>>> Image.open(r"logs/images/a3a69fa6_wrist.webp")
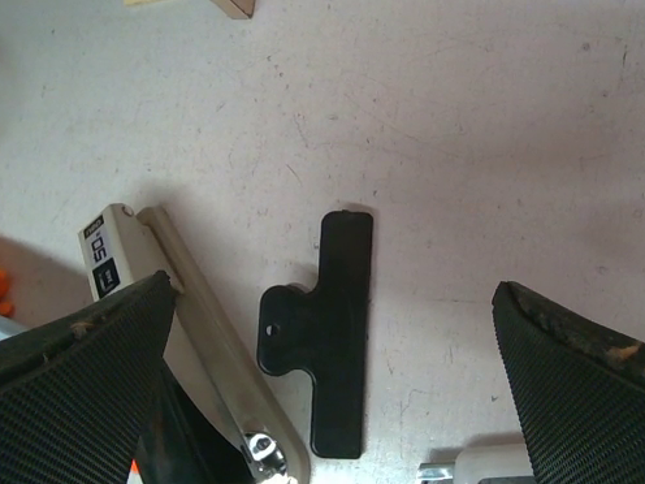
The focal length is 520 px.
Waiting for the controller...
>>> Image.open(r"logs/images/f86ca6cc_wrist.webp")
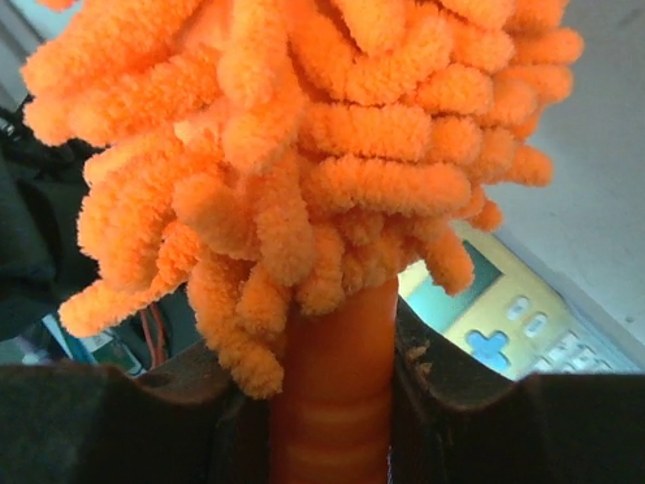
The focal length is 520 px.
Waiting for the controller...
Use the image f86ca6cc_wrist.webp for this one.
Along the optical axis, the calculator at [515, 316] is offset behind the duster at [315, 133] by 0.15 m.
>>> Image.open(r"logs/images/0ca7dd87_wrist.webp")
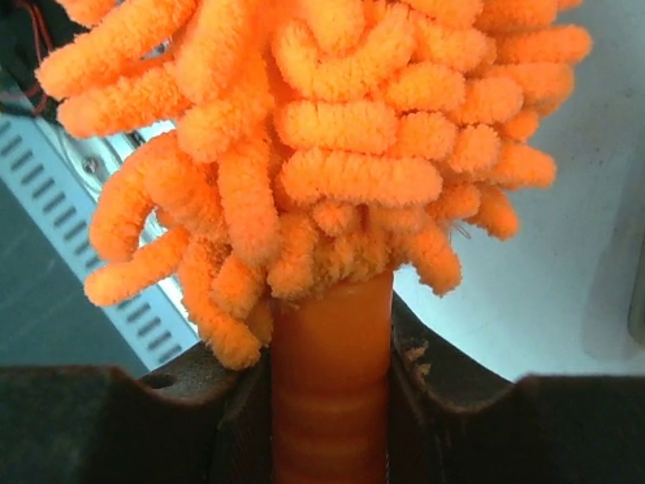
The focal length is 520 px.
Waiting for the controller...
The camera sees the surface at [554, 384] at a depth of 0.03 m.
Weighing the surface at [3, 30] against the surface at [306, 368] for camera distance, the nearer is the surface at [306, 368].
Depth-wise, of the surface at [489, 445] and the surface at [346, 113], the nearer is the surface at [489, 445].
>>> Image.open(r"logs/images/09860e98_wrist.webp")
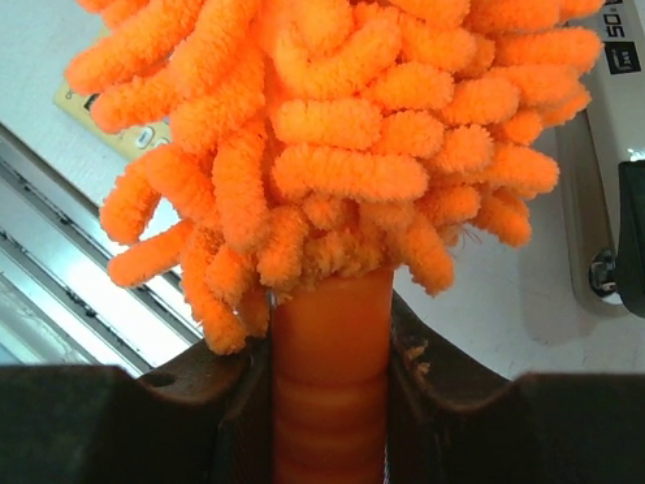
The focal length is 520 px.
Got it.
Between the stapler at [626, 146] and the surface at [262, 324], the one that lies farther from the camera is the stapler at [626, 146].
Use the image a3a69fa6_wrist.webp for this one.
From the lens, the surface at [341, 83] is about 0.23 m away.
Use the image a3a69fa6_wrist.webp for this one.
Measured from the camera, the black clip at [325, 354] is 0.21 m away.
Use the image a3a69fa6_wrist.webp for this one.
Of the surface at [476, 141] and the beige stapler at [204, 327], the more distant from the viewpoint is the beige stapler at [204, 327].
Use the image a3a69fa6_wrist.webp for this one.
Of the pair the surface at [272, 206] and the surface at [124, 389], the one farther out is the surface at [272, 206].
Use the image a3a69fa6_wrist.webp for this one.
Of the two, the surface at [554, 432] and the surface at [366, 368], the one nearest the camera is the surface at [554, 432].
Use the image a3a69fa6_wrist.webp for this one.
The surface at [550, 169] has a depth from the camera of 0.19 m.
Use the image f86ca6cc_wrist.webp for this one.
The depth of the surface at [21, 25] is 0.33 m.
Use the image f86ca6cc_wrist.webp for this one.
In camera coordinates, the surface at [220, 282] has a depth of 0.08 m.
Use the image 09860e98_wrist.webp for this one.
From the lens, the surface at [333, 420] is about 0.10 m away.
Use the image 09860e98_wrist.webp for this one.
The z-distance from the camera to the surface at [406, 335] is 0.10 m.
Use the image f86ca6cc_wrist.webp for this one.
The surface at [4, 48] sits 0.33 m from the camera.
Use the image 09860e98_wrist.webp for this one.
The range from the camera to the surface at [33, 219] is 0.29 m.
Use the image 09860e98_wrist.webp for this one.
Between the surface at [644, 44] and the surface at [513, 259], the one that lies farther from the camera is the surface at [513, 259].
